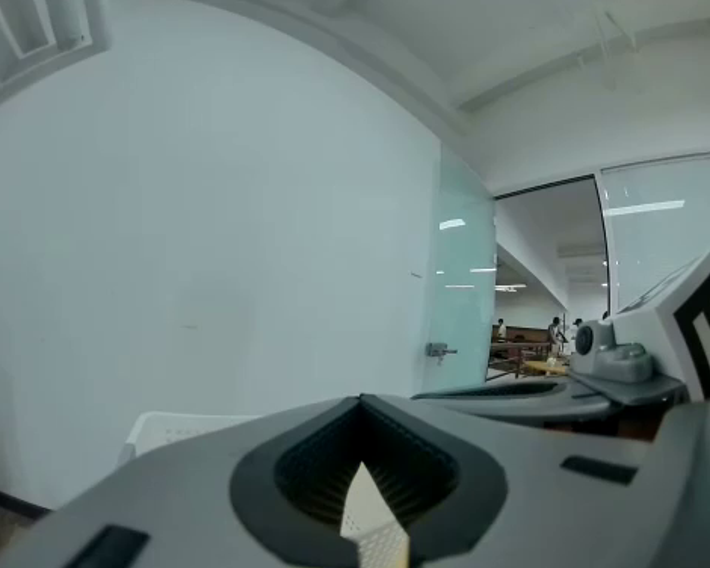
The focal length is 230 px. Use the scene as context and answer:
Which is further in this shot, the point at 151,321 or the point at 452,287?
the point at 452,287

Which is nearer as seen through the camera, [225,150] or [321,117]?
[225,150]

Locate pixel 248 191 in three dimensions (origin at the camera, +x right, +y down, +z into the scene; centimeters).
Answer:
(-39.9, -34.7, 77.6)

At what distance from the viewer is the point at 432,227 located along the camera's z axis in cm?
138.0

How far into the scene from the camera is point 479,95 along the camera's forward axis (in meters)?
1.782

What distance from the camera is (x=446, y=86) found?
175.9 cm

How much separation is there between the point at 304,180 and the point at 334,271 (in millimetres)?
410

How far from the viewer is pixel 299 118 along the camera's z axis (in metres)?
0.879

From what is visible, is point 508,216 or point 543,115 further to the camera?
point 508,216

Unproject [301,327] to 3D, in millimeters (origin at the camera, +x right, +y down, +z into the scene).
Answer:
(-216, 174, 899)

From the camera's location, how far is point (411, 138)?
51.21 inches

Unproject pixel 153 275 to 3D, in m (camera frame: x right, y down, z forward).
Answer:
(-0.651, -0.026, 0.600)

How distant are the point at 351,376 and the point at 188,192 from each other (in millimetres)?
1010

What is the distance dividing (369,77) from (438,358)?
203.9 centimetres

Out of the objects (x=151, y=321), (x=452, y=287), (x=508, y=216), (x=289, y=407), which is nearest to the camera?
(x=151, y=321)

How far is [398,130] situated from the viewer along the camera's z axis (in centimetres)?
122.9

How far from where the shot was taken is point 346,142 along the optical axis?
102.1 centimetres

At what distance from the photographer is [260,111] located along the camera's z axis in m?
0.779

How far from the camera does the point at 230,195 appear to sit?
2.429 feet

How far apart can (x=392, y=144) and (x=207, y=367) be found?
1.416 m

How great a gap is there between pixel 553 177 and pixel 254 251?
218.6 cm

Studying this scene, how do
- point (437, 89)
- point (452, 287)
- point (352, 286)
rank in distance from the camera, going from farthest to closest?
point (437, 89) > point (452, 287) > point (352, 286)

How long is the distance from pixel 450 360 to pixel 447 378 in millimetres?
116
